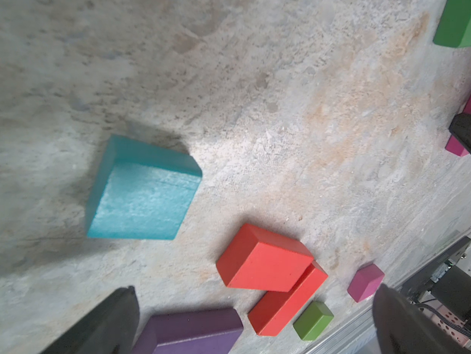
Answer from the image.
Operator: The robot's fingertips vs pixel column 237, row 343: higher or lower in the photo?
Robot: higher
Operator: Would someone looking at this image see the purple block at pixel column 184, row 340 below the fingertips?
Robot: yes
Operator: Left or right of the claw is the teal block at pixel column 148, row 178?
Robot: left
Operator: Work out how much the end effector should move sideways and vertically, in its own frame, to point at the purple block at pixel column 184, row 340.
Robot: left 4cm, then down 5cm
